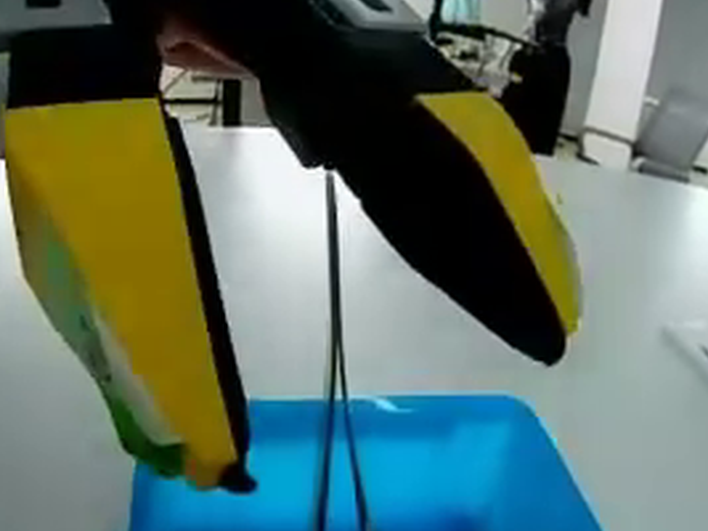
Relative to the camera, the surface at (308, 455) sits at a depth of 16.4 centimeters.
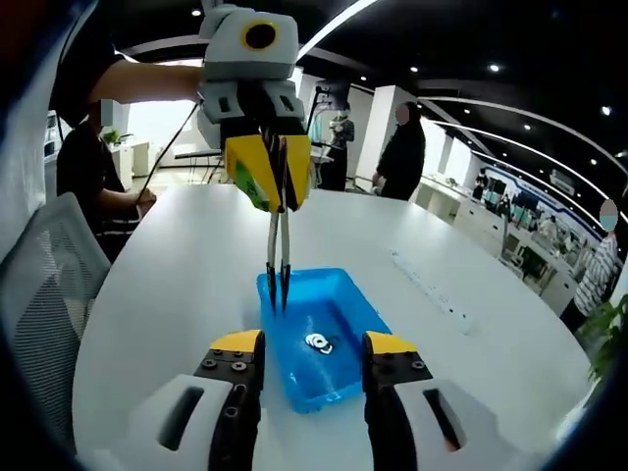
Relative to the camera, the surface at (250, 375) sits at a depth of 6.6 centimeters.
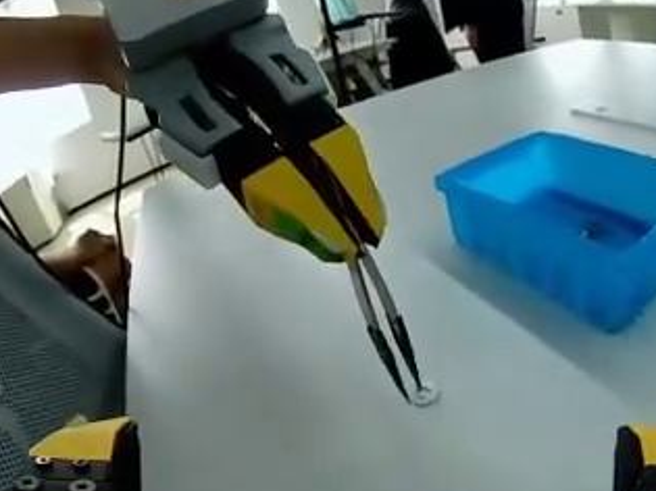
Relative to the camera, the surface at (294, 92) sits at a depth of 18.3 centimeters.
